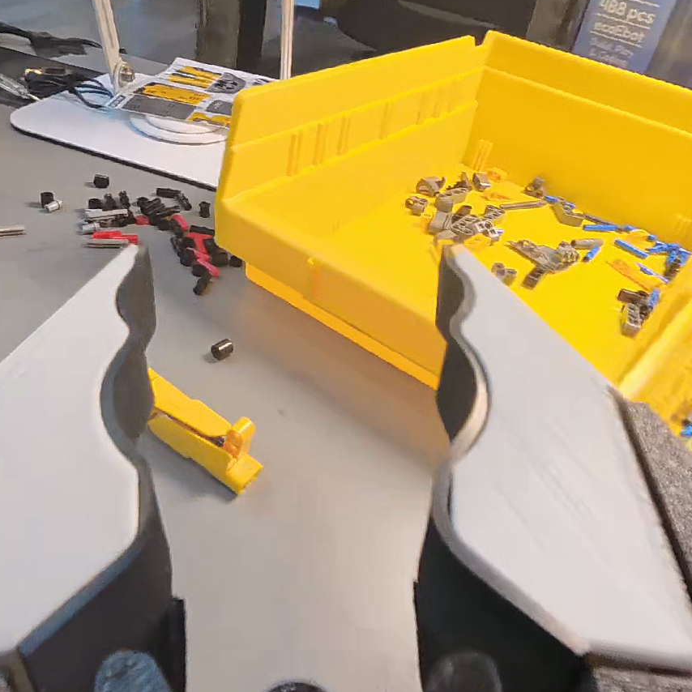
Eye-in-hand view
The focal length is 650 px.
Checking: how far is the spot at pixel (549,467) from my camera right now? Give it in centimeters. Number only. 8.4
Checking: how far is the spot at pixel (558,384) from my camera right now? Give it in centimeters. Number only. 9.7
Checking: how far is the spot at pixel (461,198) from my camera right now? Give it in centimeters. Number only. 47.5
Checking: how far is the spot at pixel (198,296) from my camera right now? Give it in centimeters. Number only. 34.2
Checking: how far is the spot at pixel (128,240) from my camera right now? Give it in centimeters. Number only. 36.7
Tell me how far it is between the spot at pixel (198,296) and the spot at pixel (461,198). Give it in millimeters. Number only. 225
